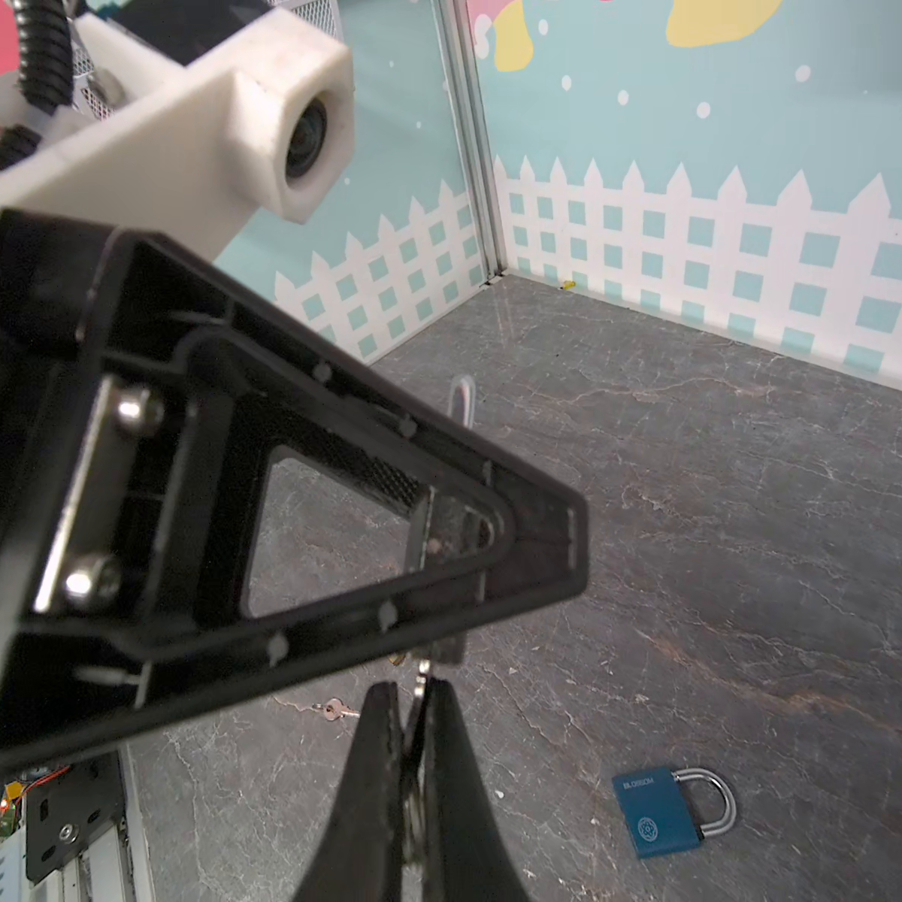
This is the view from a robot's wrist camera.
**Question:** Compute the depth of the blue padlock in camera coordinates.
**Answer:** 29.8 centimeters.

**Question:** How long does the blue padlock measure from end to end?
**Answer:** 6.5 centimeters.

